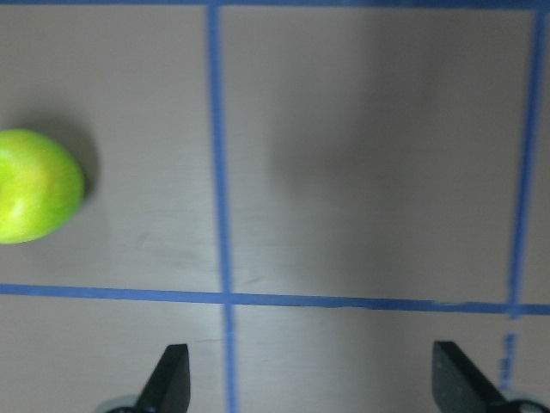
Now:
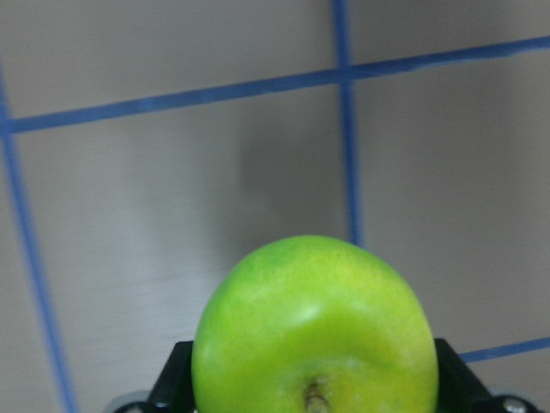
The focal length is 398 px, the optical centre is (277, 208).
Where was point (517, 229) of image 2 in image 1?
out of view
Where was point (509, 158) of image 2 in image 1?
out of view
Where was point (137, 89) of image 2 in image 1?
out of view
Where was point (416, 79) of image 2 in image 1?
out of view
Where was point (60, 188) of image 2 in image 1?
[257, 70]
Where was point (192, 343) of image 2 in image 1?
on the gripper
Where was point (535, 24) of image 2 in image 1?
out of view
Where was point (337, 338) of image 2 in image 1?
out of view
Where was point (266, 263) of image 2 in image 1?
moved
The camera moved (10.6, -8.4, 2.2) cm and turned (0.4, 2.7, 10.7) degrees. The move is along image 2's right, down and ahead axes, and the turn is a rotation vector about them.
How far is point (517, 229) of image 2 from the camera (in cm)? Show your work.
Match in image 1: out of view, so can't triangulate
Estimated depth ≈ 31.2 cm
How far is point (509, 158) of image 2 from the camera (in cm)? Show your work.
Match in image 1: out of view, so can't triangulate
Estimated depth ≈ 30.0 cm
